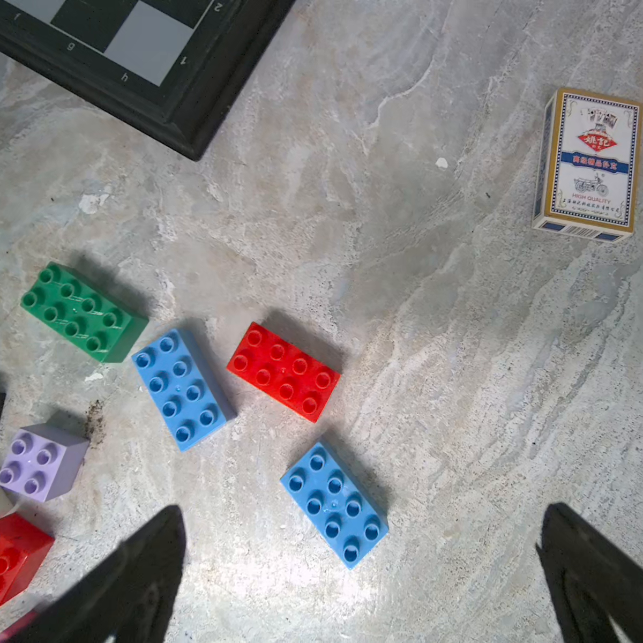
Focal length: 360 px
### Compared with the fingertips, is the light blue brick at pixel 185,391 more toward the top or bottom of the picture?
Top.

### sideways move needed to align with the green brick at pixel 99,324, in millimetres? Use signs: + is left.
160

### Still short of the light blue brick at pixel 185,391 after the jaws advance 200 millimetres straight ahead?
No.

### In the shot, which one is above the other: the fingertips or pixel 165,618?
The fingertips.

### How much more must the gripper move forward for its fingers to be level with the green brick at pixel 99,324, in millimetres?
132

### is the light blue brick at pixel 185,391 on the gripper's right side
No.

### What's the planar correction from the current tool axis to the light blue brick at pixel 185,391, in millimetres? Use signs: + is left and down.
(103, 43)

